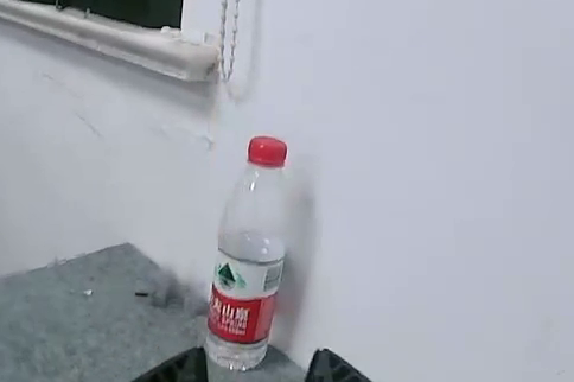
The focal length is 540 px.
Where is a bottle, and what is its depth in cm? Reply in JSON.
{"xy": [252, 231], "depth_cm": 46.0}
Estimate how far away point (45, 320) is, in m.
0.546
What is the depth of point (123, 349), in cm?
52.1
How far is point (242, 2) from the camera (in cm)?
48.4
